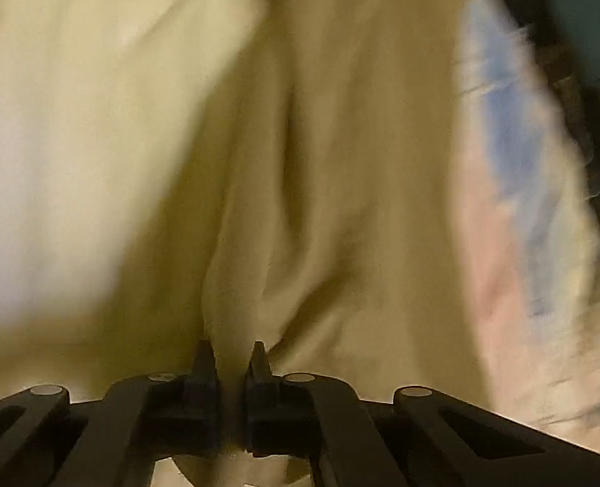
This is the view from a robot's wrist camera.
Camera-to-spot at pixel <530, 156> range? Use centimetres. 62.2 cm
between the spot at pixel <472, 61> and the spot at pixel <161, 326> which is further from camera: the spot at pixel <472, 61>
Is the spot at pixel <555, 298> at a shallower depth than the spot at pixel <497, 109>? nope
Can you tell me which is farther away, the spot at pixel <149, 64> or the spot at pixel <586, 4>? the spot at pixel <586, 4>
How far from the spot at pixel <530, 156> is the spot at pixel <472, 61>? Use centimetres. 20.6 cm
